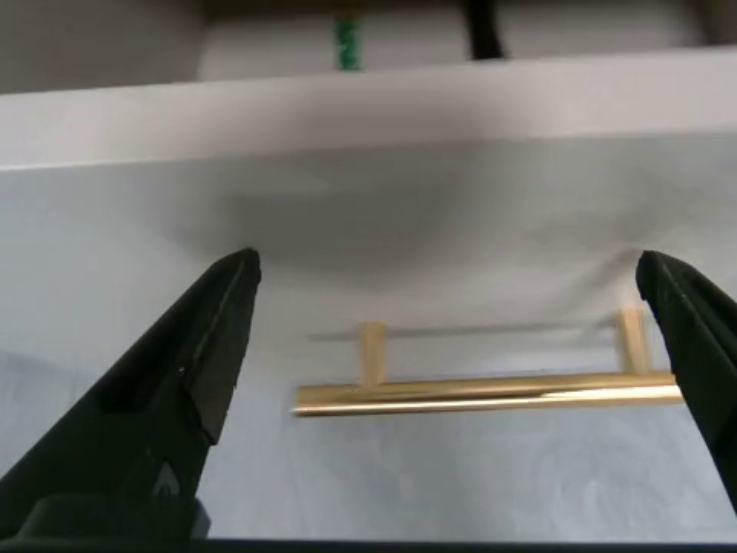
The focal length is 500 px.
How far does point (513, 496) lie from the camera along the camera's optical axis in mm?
221

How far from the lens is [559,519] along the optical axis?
0.215 meters

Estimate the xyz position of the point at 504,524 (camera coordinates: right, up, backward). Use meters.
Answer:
(0.061, -0.111, -0.218)

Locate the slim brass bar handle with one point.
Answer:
(487, 390)

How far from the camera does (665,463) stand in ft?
0.704

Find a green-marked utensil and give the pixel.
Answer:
[341,37]

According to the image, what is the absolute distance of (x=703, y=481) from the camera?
21.0 centimetres

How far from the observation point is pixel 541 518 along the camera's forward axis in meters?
0.216

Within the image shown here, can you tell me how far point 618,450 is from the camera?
22.1cm

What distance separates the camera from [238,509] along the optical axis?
234 millimetres

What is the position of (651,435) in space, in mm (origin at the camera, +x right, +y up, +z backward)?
(131, -73, -219)

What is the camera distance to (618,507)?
0.213 metres
